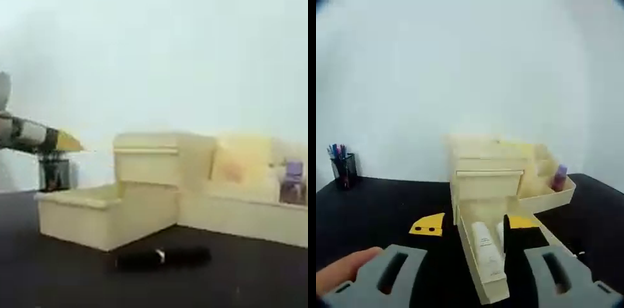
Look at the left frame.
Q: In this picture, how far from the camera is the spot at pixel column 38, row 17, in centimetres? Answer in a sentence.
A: The range from the camera to the spot at pixel column 38, row 17 is 101.0 cm.
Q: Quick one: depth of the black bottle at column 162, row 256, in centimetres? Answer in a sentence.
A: In this image, the depth of the black bottle at column 162, row 256 is roughly 27.7 cm.
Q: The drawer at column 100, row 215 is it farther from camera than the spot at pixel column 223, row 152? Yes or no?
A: no
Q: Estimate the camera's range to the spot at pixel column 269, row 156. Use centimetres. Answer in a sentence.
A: Looking through the camera, the spot at pixel column 269, row 156 is about 49.8 cm away.
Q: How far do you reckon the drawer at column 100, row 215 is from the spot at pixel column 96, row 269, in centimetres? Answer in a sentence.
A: The segment joining the drawer at column 100, row 215 and the spot at pixel column 96, row 269 has a length of 7.3 cm.
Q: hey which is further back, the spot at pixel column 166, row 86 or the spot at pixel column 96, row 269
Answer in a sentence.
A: Of the spot at pixel column 166, row 86 and the spot at pixel column 96, row 269, the camera is farther from the spot at pixel column 166, row 86.
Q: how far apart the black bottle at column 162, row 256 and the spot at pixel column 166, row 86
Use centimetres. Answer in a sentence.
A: A straight line from the black bottle at column 162, row 256 to the spot at pixel column 166, row 86 would be 51.2 cm long.
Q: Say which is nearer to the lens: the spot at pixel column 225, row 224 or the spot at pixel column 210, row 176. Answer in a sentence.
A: The spot at pixel column 225, row 224 and the spot at pixel column 210, row 176 differ in depth, and the closer of them is the spot at pixel column 225, row 224.
